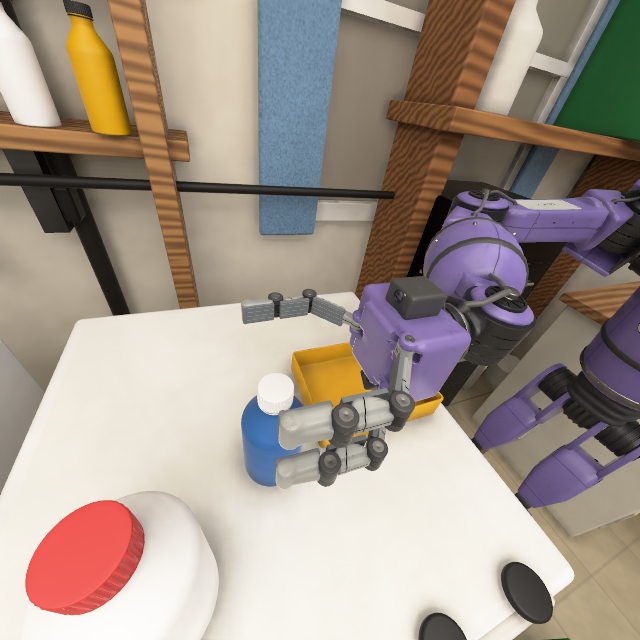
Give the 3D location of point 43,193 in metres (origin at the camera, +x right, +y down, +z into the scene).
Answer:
(-0.767, -0.351, 0.756)

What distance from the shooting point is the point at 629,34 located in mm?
1026

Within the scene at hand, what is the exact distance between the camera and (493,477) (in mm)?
447

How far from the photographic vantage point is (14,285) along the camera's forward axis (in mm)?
978

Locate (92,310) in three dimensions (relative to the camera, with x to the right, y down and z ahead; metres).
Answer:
(-0.944, -0.039, 1.130)

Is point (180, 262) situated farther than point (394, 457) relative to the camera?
Yes

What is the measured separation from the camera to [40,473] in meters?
0.37

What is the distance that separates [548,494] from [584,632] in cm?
82.2

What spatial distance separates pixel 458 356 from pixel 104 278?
120.2 cm

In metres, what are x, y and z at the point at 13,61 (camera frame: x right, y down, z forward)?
(-0.626, -0.528, 0.556)

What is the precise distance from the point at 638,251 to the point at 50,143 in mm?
1330

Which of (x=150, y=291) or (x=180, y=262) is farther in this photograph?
(x=150, y=291)

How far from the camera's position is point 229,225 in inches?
43.77

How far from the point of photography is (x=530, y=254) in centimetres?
105.4

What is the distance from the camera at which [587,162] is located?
161.1cm

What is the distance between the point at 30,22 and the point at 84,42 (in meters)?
0.27

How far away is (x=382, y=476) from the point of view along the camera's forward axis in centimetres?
42.6

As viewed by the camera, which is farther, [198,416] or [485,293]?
[198,416]

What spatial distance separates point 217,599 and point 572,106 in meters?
1.97

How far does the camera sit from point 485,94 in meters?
0.86

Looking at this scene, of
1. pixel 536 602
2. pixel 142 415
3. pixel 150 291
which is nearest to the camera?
pixel 536 602

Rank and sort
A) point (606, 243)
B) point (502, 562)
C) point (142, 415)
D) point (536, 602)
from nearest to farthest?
point (536, 602), point (502, 562), point (142, 415), point (606, 243)

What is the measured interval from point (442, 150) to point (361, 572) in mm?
1100
